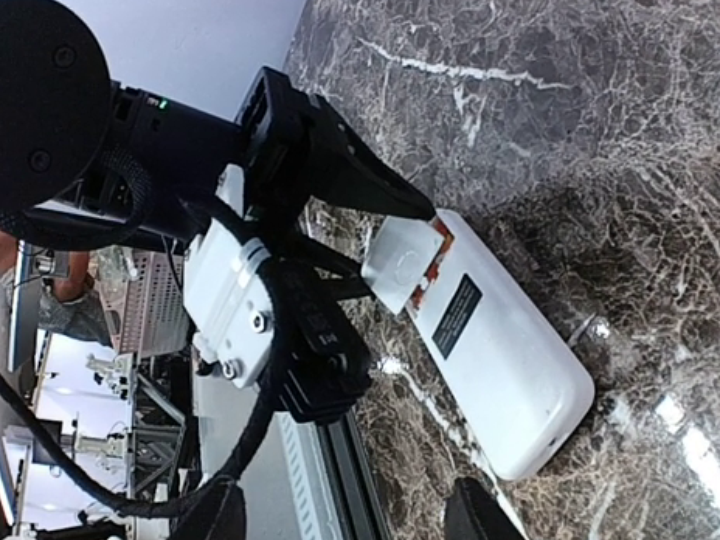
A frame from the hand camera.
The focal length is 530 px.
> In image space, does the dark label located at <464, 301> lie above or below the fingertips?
above
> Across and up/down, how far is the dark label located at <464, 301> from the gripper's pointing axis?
right by 51 mm; down by 37 mm
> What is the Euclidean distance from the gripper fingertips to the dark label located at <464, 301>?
about 143 mm
